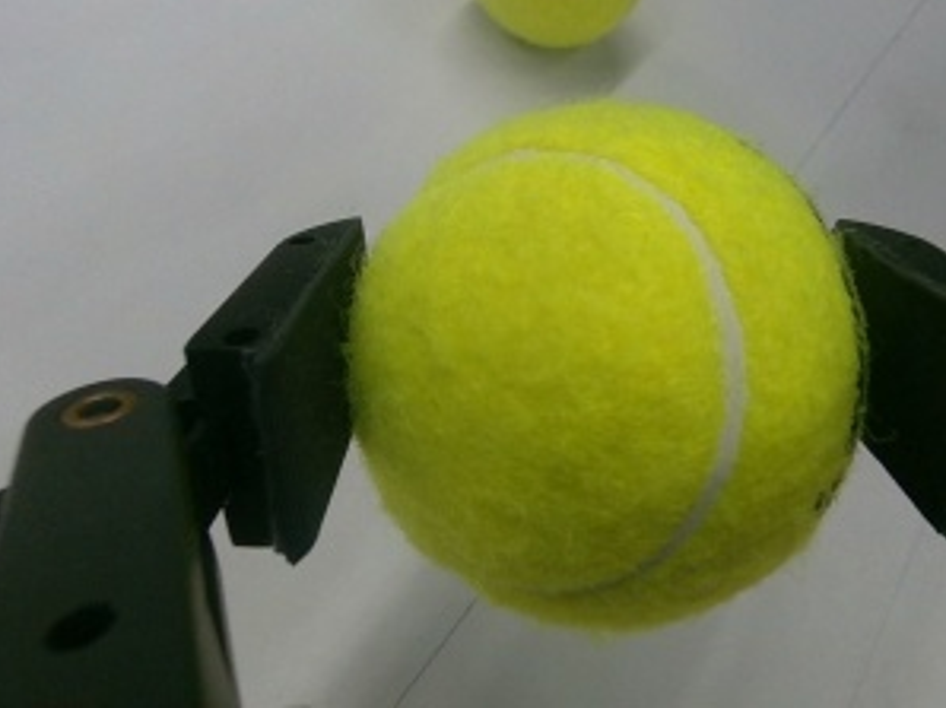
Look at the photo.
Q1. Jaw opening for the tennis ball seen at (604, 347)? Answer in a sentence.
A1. The physical width of the tennis ball seen at (604, 347) comes out to 6.6 cm.

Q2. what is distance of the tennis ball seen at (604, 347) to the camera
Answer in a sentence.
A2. Along the camera's viewing axis, the tennis ball seen at (604, 347) is 7.6 cm out.

